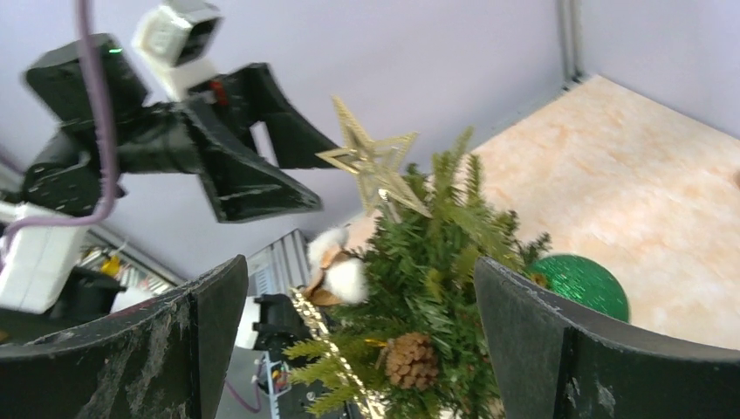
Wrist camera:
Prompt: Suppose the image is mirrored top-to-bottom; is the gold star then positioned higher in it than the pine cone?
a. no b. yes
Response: a. no

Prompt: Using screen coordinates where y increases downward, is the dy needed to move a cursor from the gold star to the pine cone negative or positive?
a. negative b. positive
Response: b. positive

